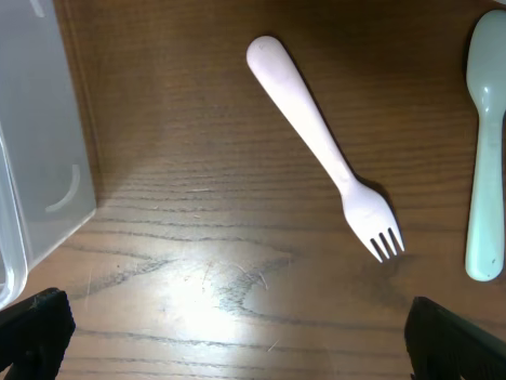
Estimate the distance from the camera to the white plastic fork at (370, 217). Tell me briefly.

Looks like 216 millimetres.

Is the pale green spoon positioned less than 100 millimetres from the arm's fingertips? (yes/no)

No

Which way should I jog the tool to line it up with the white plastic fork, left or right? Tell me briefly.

Hmm, right.

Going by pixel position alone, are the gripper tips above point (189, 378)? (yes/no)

Yes.

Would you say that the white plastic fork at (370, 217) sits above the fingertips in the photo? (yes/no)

Yes.

